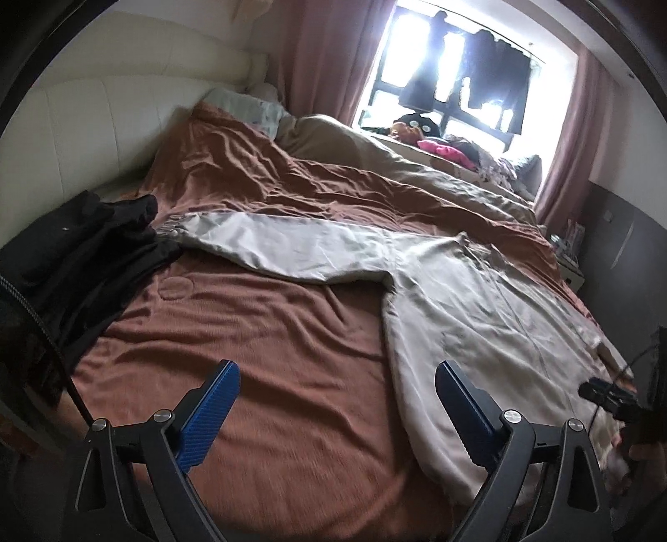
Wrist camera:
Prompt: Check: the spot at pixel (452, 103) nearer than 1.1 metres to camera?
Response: No

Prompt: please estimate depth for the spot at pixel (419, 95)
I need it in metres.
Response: 1.451 metres

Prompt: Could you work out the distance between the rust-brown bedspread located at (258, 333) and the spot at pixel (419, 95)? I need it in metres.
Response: 2.046 metres

